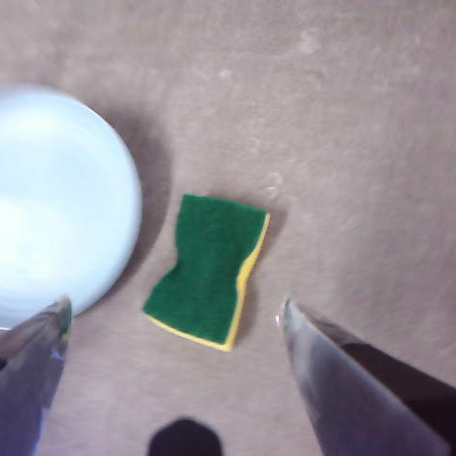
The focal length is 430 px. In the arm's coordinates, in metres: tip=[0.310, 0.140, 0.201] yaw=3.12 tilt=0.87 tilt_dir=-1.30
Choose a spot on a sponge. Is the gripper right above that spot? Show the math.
Sponge: pixel (209, 269)
Going straight down, the gripper lands at: (262, 379)
Offset right in the image ≈ -0.027 m
Offset up in the image ≈ 0.070 m
Image right, in the arm's axes = (cos(yaw), sin(yaw)) = (cos(3.12), sin(3.12)) = (-1.000, 0.022)
Image up, in the arm's axes = (-sin(yaw), cos(yaw)) = (-0.022, -1.000)
Move = offset right × image right + offset up × image up = -0.027 × (-1.000, 0.022) + 0.070 × (-0.022, -1.000) = (0.025, -0.071) m
Target = tip + move = (0.310, 0.140) + (0.025, -0.071) = (0.335, 0.069) m
Distance to move = √(0.025² + (-0.071)²) = 0.075 m
Lined up (within 0.02 m)? 0.075 ≥ 0.02, so no
